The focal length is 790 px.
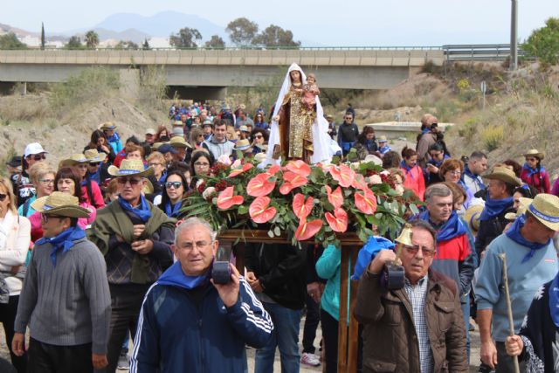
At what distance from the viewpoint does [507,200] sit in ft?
23.5

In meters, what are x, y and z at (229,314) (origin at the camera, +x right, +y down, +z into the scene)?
(-0.25, 0.63, 3.89)

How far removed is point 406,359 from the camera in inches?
168

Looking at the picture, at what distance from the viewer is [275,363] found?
769 cm

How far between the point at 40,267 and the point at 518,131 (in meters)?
16.6

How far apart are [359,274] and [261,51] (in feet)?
158

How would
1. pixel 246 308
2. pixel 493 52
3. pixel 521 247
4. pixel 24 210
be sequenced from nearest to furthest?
pixel 246 308 < pixel 521 247 < pixel 24 210 < pixel 493 52

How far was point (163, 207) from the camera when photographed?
774 centimetres

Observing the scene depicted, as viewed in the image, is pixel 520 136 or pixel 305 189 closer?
pixel 305 189

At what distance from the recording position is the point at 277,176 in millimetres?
5539

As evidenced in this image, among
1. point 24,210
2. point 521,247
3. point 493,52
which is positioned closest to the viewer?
point 521,247

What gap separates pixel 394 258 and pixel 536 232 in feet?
5.00

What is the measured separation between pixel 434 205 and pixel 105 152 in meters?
8.03

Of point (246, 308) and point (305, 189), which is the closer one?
point (246, 308)

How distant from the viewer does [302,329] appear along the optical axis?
878 centimetres

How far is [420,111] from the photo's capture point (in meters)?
43.8

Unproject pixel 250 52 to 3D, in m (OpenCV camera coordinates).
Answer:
(-1.94, -8.86, 52.28)

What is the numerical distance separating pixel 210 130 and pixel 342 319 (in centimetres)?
1123

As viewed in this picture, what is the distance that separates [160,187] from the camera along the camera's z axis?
365 inches

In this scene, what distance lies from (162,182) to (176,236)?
17.7ft

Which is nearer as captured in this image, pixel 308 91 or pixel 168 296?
pixel 168 296

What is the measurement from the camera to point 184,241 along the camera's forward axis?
4.08m

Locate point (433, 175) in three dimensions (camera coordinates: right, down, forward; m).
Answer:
(2.28, -0.17, 11.68)
